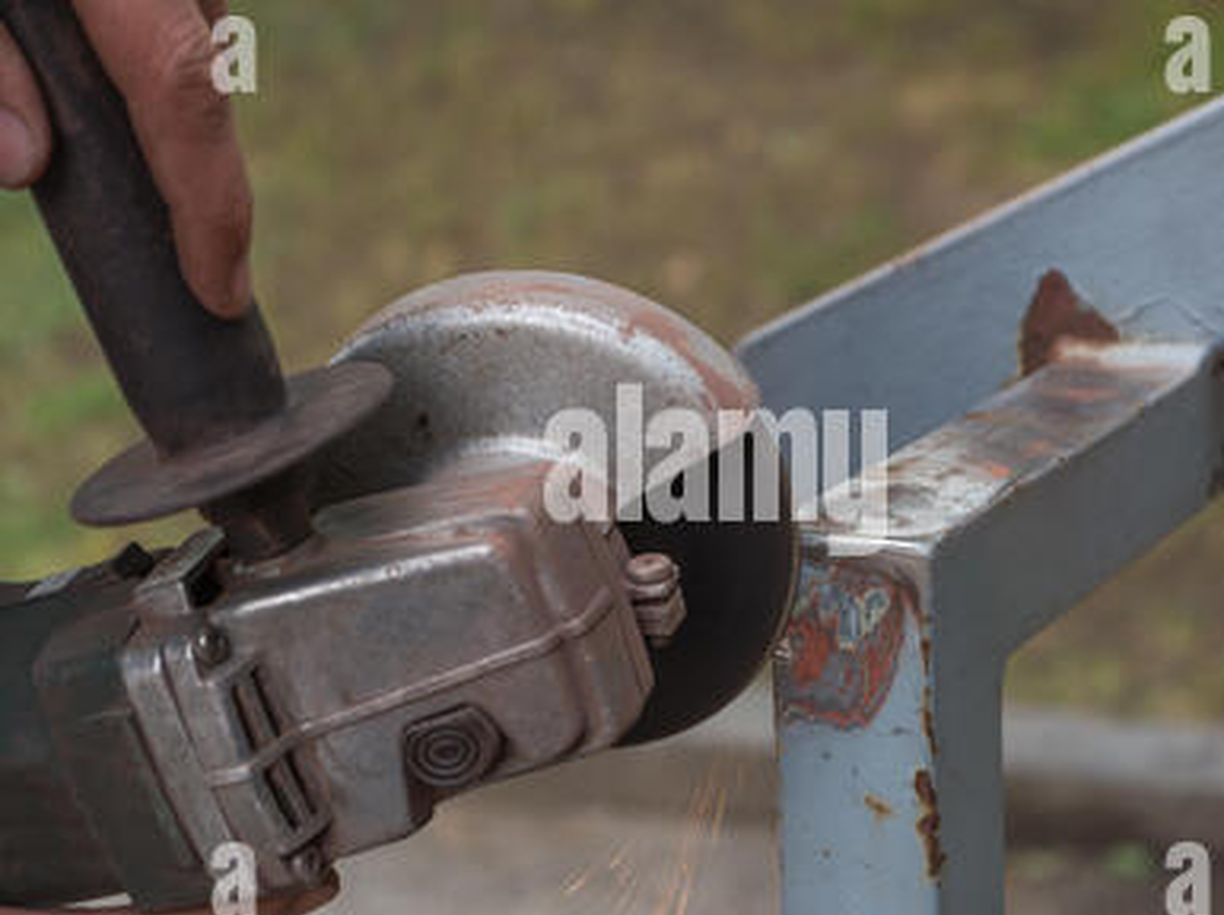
> In the real world, how wide is the cutting disc? Tell me briefly.
The real-world width of the cutting disc is close to 12.5 cm.
